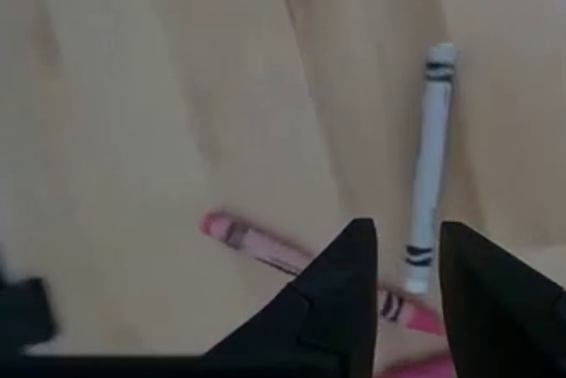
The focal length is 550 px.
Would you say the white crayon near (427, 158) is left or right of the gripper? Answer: Right
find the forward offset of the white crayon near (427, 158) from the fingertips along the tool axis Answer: Roughly 7.1 cm
